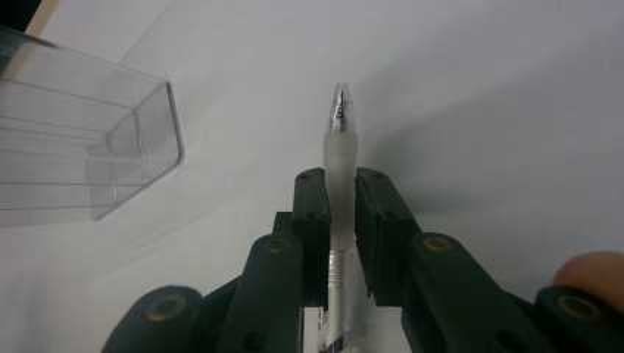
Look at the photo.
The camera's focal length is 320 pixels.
Can you tell me which is farther away, the spot at pixel x=593, y=40 or the spot at pixel x=140, y=28?
the spot at pixel x=140, y=28

From this vantage point, how far off is the spot at pixel x=504, y=133? Round it.
4 in

Range to the spot at pixel x=367, y=15? Round it.
5 in

Is the spot at pixel x=548, y=15 less than 2 in out from the lens?
no

Estimate the camera's range to the spot at pixel x=406, y=130. Round it.
5 in

